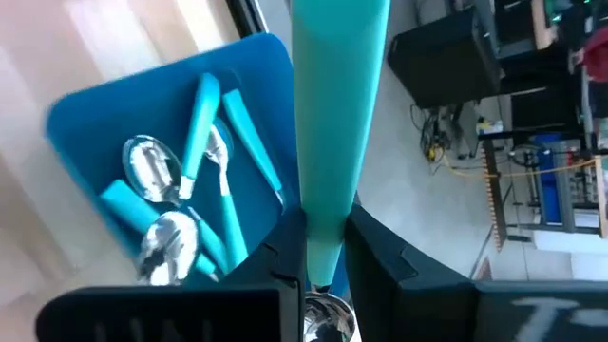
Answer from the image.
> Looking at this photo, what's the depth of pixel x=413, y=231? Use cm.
246.2 centimetres
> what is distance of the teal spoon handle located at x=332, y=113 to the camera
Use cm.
6.6 centimetres
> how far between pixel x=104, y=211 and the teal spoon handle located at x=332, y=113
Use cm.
21.9 centimetres
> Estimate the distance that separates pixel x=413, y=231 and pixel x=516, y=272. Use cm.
341.7 centimetres
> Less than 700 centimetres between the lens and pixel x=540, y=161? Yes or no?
Yes
